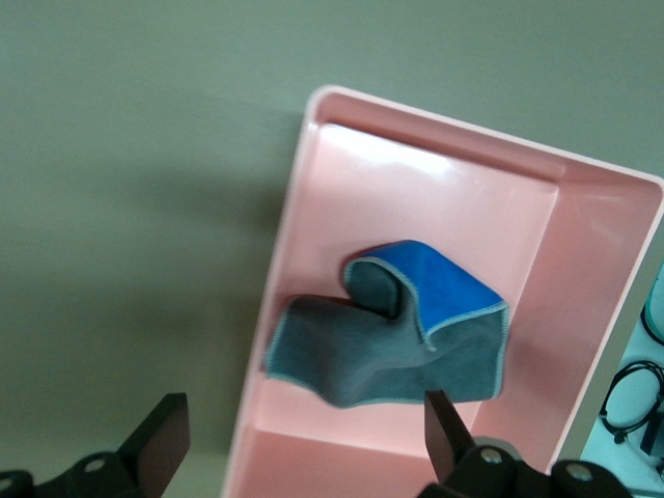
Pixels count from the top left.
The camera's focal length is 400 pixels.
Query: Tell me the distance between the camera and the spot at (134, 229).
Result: 34.2 cm.
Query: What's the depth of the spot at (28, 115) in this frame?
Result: 31.5 cm.
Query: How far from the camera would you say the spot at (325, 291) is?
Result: 36.5 cm.
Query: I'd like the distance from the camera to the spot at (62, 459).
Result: 39.1 cm.
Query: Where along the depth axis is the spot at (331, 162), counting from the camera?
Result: 33.8 cm.
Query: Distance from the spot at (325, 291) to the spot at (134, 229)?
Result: 17.3 cm.
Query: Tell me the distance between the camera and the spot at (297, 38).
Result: 31.5 cm.
